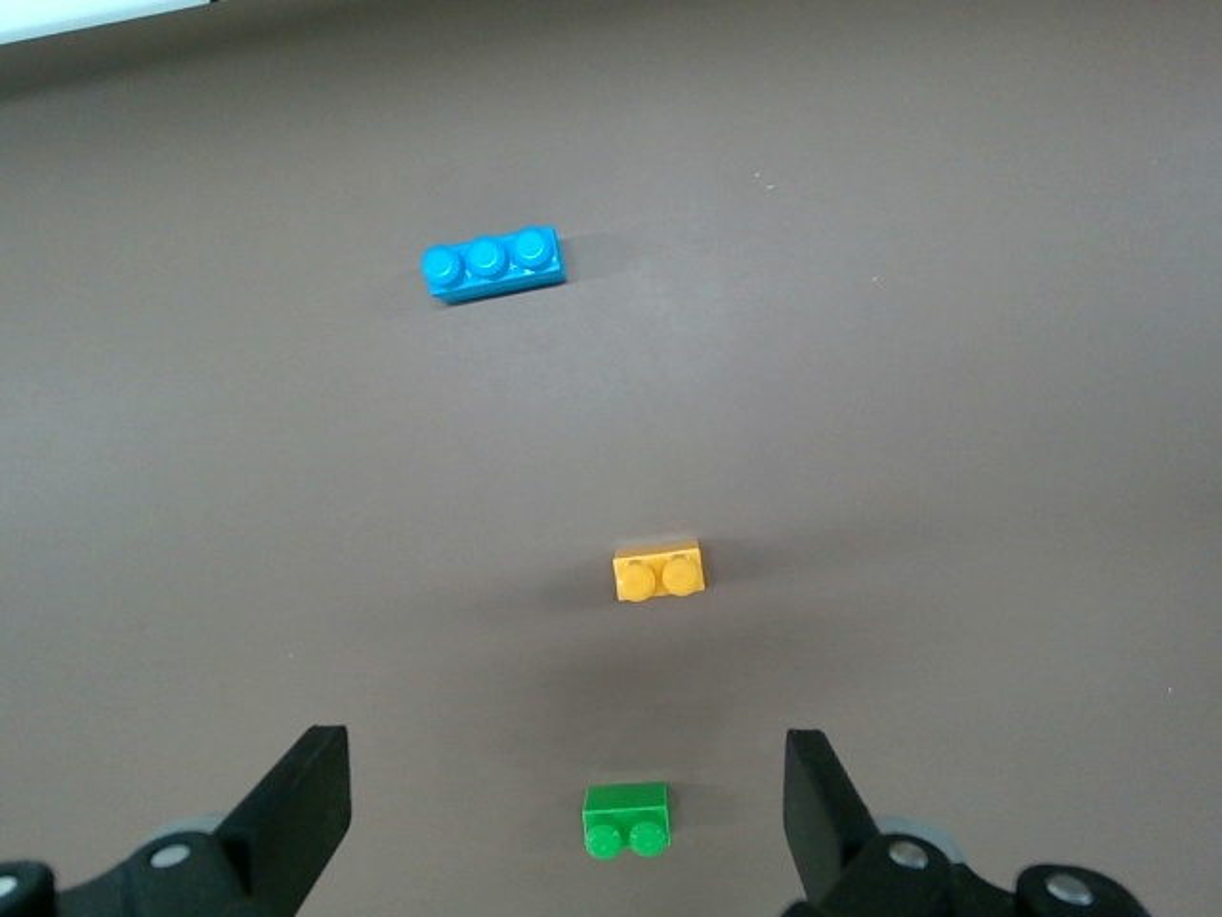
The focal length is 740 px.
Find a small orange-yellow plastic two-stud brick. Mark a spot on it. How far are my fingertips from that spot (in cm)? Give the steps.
Where the fingertips would meet: pixel (570, 746), depth ≈ 16.4 cm
Small orange-yellow plastic two-stud brick: pixel (652, 572), depth ≈ 51.6 cm
Ahead = object depth - fingertip depth = 51.6 - 16.4 = 35.2 cm
Right of the fingertips ≈ 3.5 cm
Down from the fingertips ≈ 1.1 cm
Straight-line distance = sqrt(ahead^2 + right^2 + down^2) = sqrt(35.2^2 + 3.5^2 + 1.1^2) = 35.4 cm
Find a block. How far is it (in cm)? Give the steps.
Pixel: (489, 266)
Opposite edges: (425, 279), (559, 252)
Apparent size = sqrt((559 - 425)^2 + (279 - 252)^2) = 137 px
Actual size ≈ 9.5 cm
Distance from the camera = focal length * actual size / apparent size = 740 * 9.5 / 137 = 51.3 cm
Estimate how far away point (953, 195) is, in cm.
53.6
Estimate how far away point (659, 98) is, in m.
0.54
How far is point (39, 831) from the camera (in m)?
0.60
